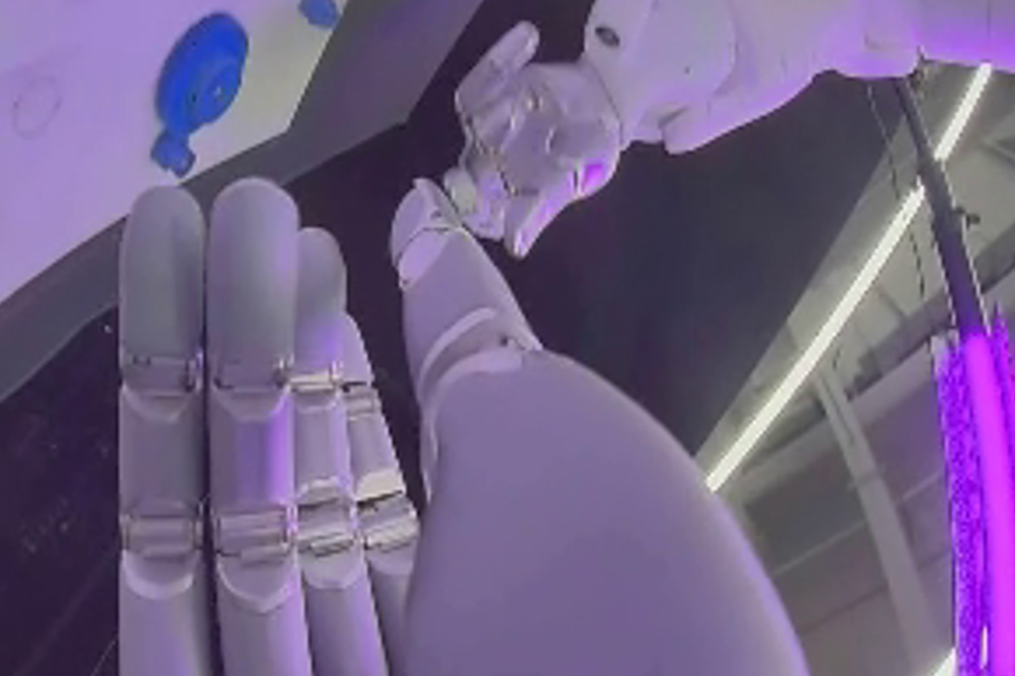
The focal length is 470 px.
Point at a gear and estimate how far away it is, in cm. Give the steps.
Location: (197, 71)
Opposite edges: (172, 136), (230, 20)
Apparent size = √((230 - 172)² + (136 - 20)²) = 130 px
Physical size ≈ 5.8 cm
Depth = focal length · physical size / apparent size = 470 · 5.8 / 130 = 21.0 cm
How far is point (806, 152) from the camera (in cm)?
105.0
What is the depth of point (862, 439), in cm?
207.7
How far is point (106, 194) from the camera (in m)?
0.20
